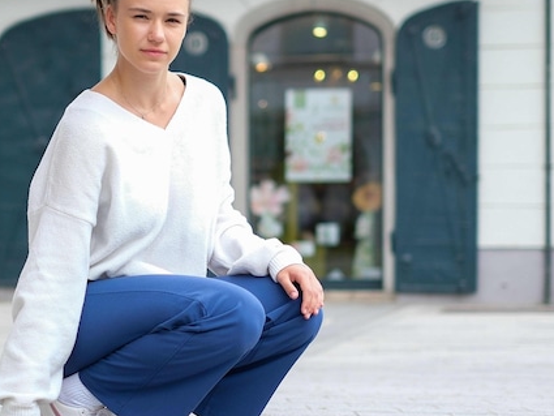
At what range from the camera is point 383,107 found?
48.3ft

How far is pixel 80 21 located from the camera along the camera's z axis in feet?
48.0

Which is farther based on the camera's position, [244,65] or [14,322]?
[244,65]

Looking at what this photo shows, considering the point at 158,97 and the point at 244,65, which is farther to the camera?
the point at 244,65

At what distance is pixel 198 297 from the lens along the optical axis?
337 cm

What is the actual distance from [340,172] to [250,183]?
1.07 metres

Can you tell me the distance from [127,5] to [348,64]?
11487 mm

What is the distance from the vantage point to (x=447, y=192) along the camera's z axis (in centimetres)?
1442

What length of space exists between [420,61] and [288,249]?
1107cm

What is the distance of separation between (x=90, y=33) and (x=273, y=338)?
11421 millimetres

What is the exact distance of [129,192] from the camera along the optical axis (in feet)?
11.2

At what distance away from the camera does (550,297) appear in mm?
14406

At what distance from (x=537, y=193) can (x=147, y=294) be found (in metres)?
11.5

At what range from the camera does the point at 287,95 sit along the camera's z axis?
14.9 meters

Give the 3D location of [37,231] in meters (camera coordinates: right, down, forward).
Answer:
(-0.66, 0.06, 3.39)

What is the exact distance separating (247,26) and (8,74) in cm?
290

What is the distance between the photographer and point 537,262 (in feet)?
47.3

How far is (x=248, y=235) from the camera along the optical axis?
12.3 ft

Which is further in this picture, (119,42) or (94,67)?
(94,67)

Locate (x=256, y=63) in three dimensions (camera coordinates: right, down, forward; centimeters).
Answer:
(-25, -172, 1492)

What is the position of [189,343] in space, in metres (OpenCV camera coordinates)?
(-0.24, 0.37, 3.36)
